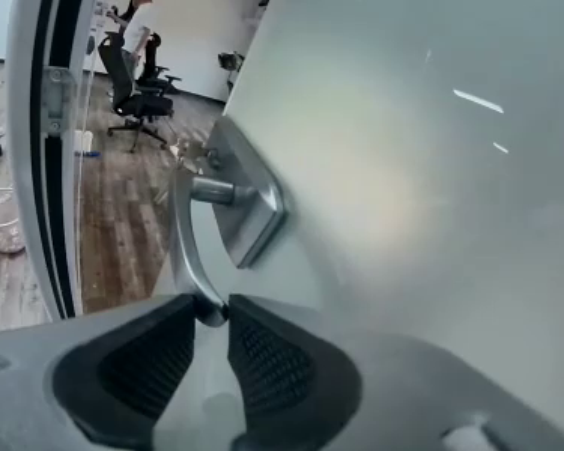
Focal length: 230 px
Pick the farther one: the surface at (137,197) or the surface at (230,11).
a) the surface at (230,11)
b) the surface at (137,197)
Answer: a)
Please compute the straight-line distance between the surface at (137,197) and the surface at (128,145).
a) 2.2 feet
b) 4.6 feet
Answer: a)
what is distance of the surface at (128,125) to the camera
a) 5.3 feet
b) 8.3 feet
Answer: a)
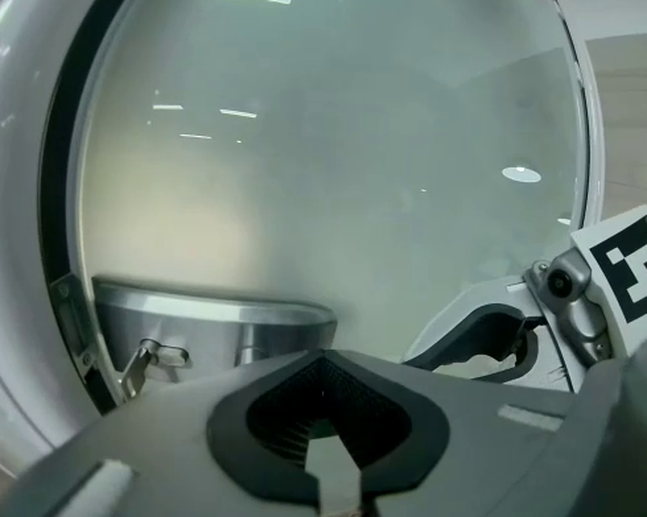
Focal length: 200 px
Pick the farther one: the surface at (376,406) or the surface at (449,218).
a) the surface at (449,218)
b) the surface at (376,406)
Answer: a)
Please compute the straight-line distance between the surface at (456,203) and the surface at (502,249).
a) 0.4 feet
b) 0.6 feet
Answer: a)
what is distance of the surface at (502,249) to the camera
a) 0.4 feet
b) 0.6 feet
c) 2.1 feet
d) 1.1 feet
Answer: b)
